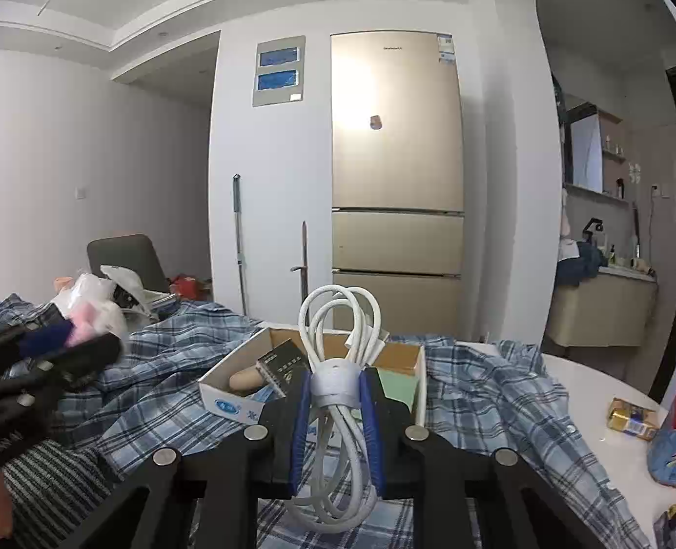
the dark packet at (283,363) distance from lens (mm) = 297
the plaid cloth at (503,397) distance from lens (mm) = 289
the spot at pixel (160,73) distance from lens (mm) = 2006
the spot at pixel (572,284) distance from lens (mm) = 1062
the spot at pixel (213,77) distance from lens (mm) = 2420
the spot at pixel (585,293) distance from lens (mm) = 1038
